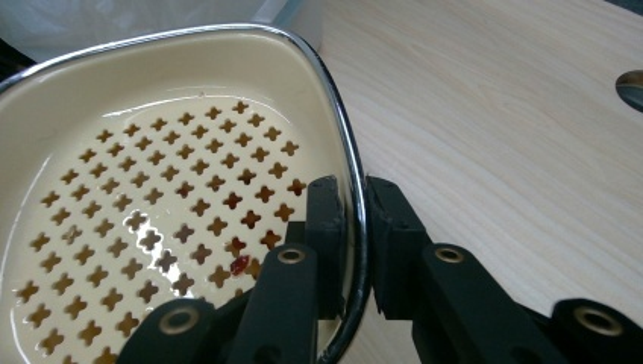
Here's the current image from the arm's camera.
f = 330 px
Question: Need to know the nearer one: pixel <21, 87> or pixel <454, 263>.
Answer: That's pixel <454, 263>.

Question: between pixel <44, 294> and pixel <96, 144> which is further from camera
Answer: Pixel <96, 144> is the farther one.

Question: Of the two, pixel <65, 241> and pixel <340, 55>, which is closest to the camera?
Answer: The nearer one is pixel <65, 241>.

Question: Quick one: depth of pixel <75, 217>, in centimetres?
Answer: The camera is 14.5 cm from pixel <75, 217>.

